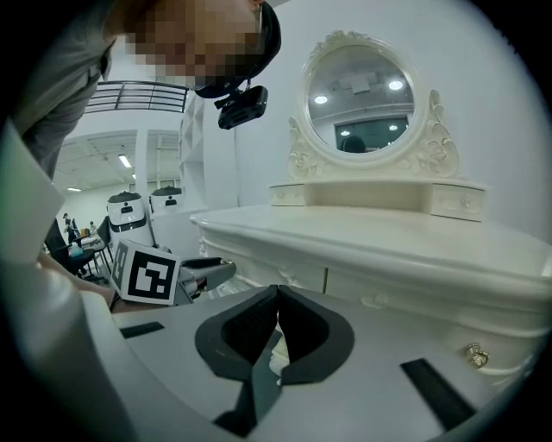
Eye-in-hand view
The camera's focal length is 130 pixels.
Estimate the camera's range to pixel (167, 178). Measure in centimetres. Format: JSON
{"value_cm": 334.3}
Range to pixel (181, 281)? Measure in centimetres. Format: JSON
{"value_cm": 16.0}
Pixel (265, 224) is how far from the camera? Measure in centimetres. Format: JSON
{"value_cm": 21.2}
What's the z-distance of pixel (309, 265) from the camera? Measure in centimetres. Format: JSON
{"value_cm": 15.5}
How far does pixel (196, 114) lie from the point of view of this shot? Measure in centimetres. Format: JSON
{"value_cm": 80.9}
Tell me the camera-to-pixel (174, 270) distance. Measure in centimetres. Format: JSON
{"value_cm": 14.0}
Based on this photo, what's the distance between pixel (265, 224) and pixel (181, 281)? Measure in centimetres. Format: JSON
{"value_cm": 16.0}
